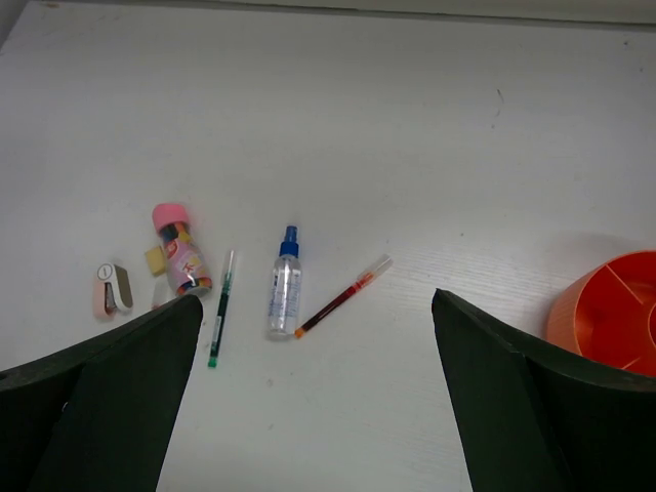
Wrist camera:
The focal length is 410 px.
Estimate how much forward motion is left before the fingertips draw even with the blue-capped bottle. (in mm) -> 183 mm
left or right for the blue-capped bottle -> Left
distance from fingertips to the tan eraser in mm? -> 419 mm
how far ahead along the gripper direction is the green pen
(in mm) -> 226 mm
Side offset from my fingertips to the green pen in mm? -> 119 mm left
